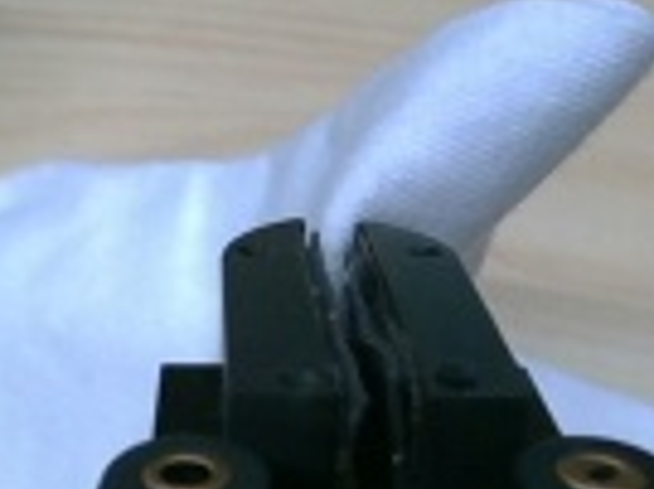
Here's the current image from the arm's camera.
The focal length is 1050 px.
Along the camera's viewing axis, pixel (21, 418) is 18.7 cm out.
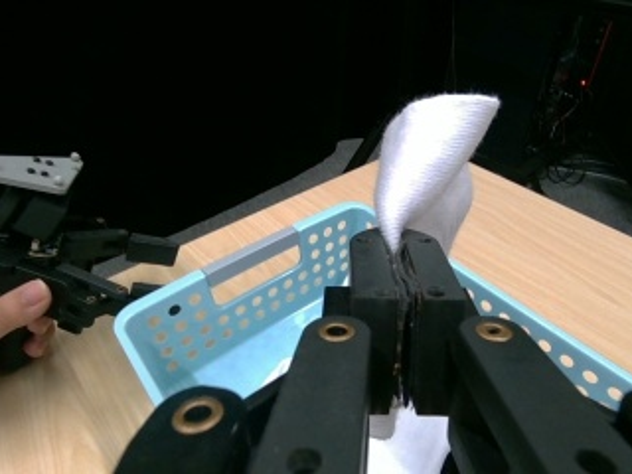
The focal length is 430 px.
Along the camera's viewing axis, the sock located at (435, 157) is 11.1 cm out.
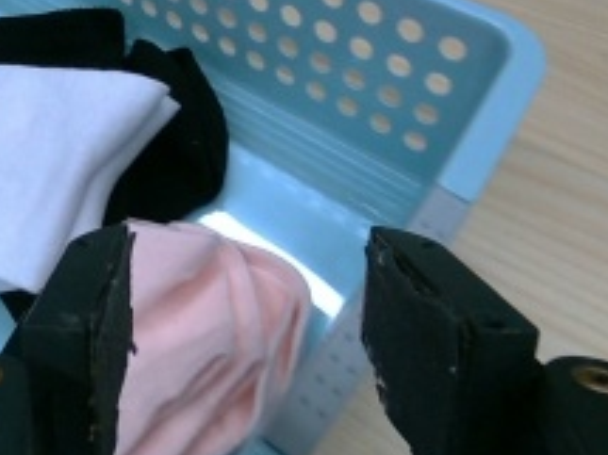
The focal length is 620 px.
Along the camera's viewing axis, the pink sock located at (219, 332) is 19.9 cm out.
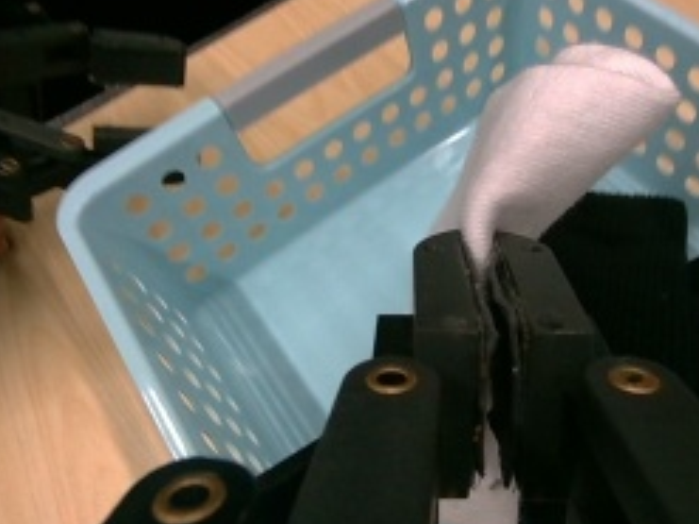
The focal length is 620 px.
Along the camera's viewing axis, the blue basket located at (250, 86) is 22.5 cm out.
